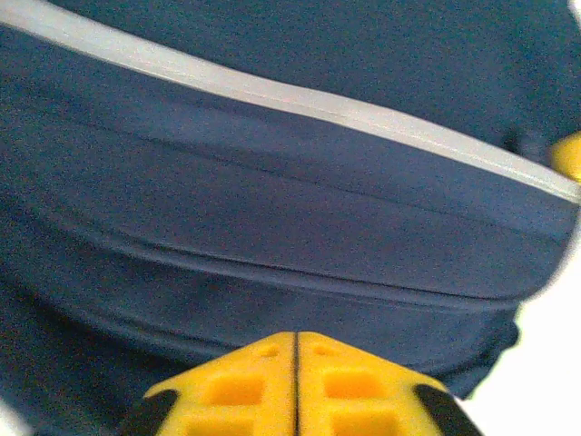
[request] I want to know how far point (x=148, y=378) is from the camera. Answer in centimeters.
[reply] Close to 15.2 cm.
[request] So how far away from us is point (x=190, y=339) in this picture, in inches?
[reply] About 5.8 in.
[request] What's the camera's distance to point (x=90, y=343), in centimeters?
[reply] Around 14.7 cm.
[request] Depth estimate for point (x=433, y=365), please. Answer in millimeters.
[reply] 179 mm, roughly.
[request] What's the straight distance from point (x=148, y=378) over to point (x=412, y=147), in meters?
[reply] Around 0.149 m.
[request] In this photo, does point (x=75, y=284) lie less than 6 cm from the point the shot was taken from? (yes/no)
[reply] no
